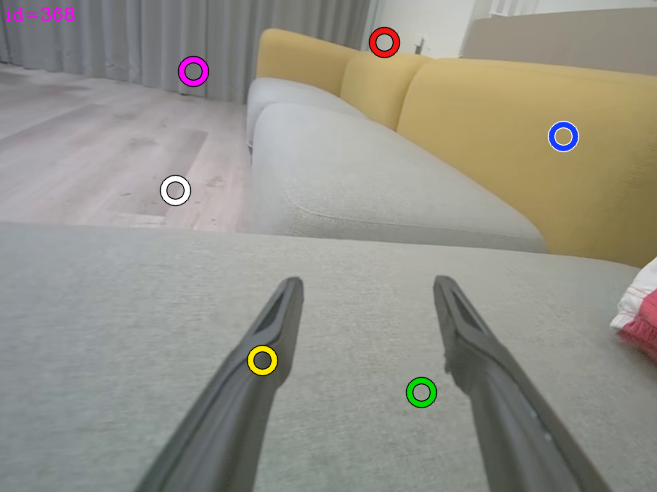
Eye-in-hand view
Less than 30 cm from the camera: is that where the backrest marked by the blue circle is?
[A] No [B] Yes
A
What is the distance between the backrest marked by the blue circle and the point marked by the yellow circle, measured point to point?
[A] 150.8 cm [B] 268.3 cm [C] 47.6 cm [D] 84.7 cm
D
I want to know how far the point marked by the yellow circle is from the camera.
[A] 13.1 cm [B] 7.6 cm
B
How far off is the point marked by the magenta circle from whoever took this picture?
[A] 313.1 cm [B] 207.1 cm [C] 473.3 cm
A
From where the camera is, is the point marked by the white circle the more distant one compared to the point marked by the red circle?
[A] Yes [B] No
B
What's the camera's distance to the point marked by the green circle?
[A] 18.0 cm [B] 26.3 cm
A
